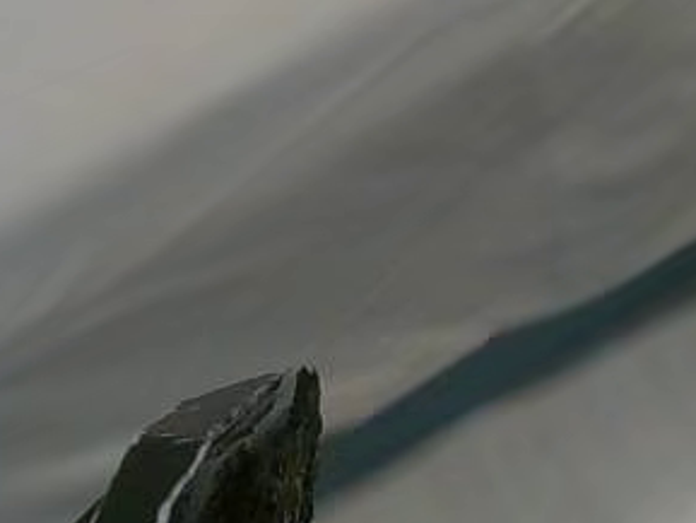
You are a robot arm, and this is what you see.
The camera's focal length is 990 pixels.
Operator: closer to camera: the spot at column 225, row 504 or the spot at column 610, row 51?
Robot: the spot at column 225, row 504
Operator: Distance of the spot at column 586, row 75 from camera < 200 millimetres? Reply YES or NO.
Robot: NO
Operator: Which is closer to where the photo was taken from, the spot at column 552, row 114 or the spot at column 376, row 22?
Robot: the spot at column 376, row 22
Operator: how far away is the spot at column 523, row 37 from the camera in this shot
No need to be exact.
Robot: 362 millimetres
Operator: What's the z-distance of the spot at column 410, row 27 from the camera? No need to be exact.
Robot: 346 millimetres
